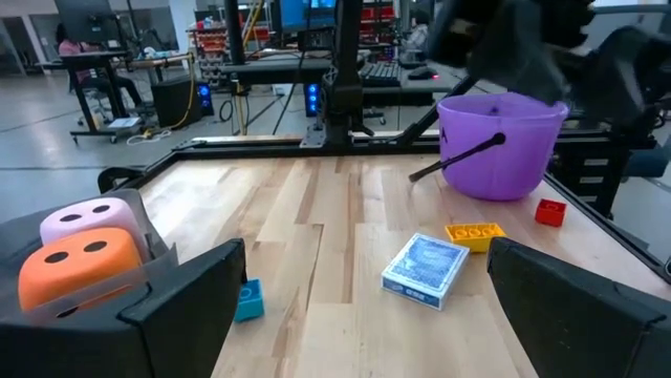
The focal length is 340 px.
To line the gripper up with the purple bucket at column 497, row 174, it needs to move 21.5 cm right.
Looking down the gripper's axis, the fingertips are behind the purple bucket by 36.7 cm.
In its own frame, the gripper should go toward the blue brick by 9.4 cm left and 15.0 cm down.
The along-axis distance from the fingertips to the blue brick works out to 16.9 cm.
